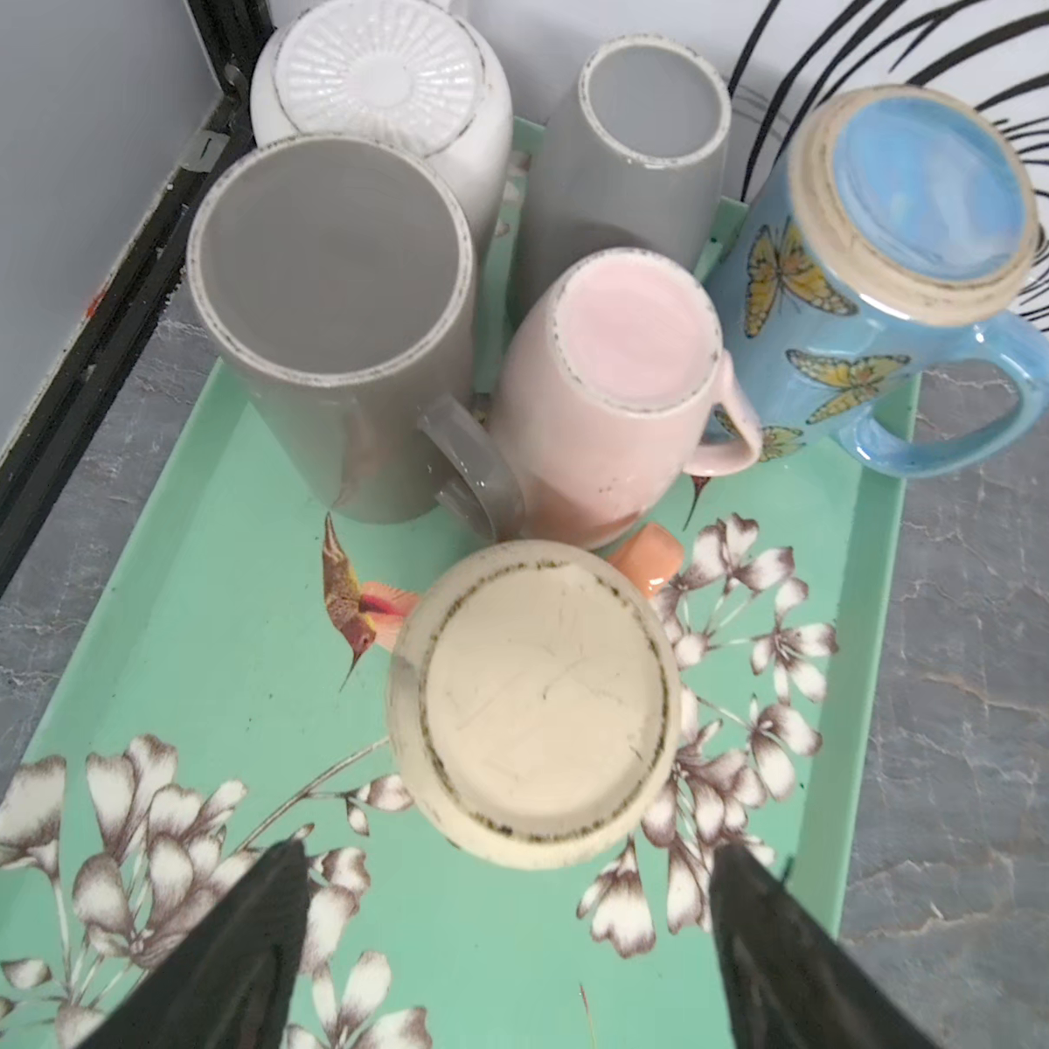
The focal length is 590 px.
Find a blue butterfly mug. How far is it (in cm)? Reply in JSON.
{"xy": [873, 271], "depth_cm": 17.3}
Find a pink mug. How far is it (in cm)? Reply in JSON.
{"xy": [616, 377], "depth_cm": 16.7}
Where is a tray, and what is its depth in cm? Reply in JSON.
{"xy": [209, 712], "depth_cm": 23.3}
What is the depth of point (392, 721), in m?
0.16
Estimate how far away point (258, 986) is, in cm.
7.7
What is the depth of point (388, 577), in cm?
25.1
